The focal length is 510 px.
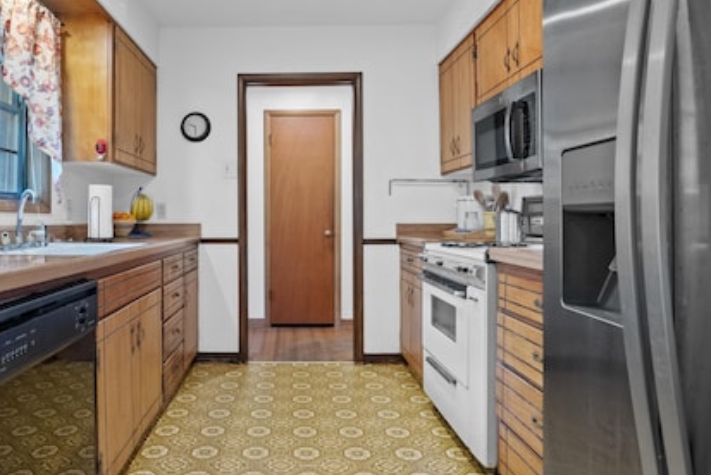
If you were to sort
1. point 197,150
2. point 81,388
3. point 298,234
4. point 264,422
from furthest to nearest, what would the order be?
1. point 298,234
2. point 197,150
3. point 264,422
4. point 81,388

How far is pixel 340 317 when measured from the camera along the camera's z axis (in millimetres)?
5270

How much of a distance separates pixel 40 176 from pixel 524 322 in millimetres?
2488

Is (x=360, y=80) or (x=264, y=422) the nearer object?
(x=264, y=422)

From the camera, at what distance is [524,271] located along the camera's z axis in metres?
1.87

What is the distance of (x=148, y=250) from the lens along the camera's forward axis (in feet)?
7.45

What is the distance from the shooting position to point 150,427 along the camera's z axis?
242 cm

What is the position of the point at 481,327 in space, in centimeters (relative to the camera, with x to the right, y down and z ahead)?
(49, 37, 220)

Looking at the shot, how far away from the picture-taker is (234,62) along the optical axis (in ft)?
12.1

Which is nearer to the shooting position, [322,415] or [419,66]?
[322,415]

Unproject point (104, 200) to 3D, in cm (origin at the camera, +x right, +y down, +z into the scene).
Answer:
(-152, -22, 288)

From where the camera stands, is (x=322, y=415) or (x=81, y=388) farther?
(x=322, y=415)

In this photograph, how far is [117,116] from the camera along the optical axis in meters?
2.77

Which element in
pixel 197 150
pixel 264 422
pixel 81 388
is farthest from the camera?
pixel 197 150

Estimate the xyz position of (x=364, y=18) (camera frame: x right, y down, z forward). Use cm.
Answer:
(4, -156, 362)

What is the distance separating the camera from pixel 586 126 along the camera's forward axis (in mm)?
1022

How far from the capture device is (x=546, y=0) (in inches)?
46.1

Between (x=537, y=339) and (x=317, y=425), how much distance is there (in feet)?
4.35

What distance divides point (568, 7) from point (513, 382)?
4.46ft

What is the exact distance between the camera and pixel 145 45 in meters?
3.25

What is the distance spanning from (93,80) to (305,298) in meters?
3.04

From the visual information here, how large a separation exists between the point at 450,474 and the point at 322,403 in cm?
94

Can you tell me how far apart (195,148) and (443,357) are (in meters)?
2.28
